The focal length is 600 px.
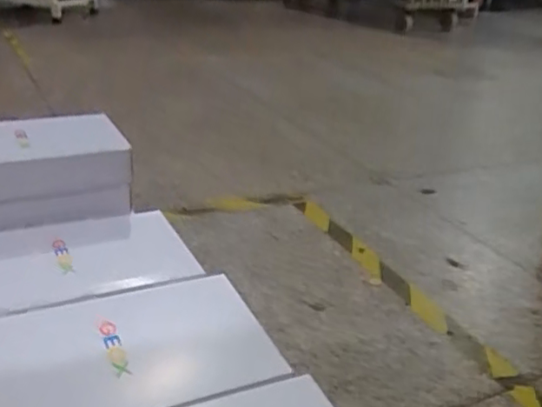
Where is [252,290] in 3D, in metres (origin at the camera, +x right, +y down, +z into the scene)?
(-0.029, 0.136, 0.939)

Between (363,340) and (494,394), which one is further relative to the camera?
(363,340)

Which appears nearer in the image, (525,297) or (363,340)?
(363,340)

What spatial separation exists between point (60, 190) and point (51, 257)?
0.121 metres

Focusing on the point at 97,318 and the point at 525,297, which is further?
the point at 525,297

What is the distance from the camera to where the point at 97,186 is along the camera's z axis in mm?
836

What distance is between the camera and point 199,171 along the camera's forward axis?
4.374ft

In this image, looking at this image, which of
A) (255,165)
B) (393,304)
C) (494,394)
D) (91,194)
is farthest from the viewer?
(255,165)

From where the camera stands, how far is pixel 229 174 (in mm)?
1302

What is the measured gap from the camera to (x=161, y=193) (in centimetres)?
122.8

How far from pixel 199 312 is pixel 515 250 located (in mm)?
707

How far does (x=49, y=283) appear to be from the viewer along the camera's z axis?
70.7cm

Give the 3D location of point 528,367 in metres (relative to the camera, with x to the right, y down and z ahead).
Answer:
(0.346, 0.220, 0.808)

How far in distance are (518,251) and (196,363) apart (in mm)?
752

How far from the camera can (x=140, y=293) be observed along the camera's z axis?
0.683m

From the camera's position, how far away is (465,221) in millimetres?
1213

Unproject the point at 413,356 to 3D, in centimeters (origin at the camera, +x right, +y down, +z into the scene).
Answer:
(19.1, 20.6, 81.0)

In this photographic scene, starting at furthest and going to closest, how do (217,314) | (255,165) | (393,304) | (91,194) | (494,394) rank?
1. (255,165)
2. (393,304)
3. (91,194)
4. (494,394)
5. (217,314)

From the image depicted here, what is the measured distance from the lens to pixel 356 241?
3.613 feet

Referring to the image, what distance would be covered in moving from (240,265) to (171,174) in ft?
1.476

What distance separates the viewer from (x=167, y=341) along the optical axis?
0.617 meters

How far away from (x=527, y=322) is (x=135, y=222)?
603 mm

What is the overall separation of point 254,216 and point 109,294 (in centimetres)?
51.8
